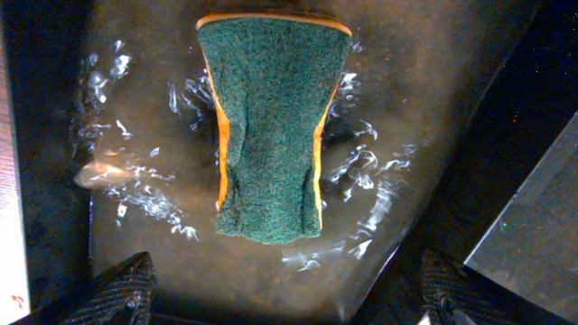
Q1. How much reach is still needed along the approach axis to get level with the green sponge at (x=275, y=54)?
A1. 0.037 m

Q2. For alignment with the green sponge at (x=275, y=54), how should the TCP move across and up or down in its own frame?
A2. left 0.004 m, then up 0.061 m

